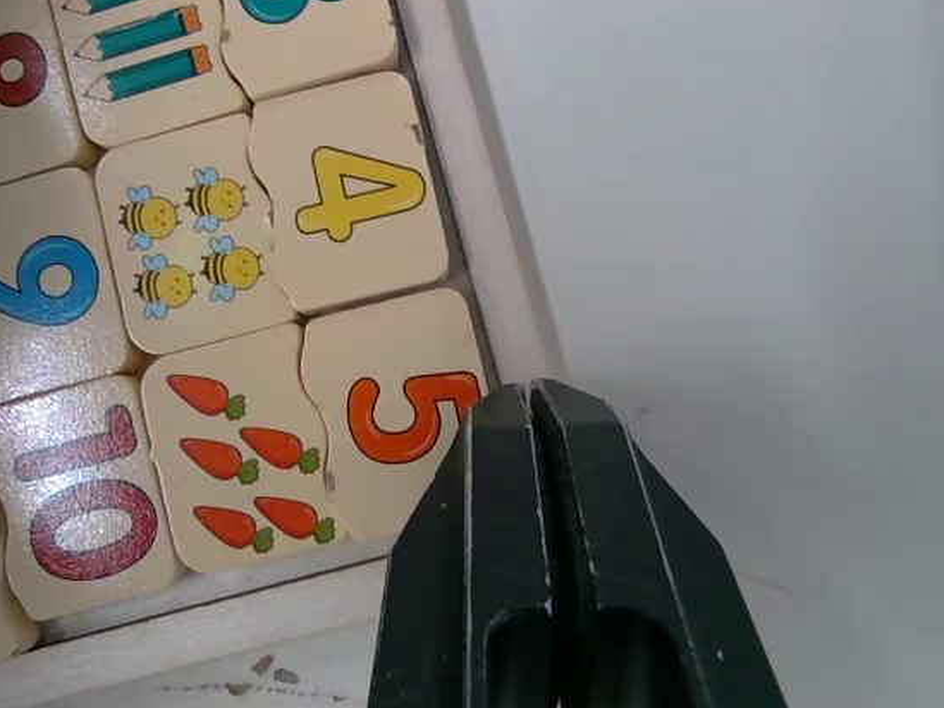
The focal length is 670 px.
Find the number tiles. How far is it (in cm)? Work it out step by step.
Position in the image: (349, 186)
Edges: (324, 90), (370, 298)
Size in pixels = sqrt((370 - 324)**2 + (298 - 90)**2) = 213 px
Physical size ~ 3.6 cm
Distance from the camera = focal length * physical size / size in pixels = 670 * 3.6 / 213 = 11.3 cm
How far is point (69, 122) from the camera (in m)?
0.112
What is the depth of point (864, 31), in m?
0.116
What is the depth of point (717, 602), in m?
0.061
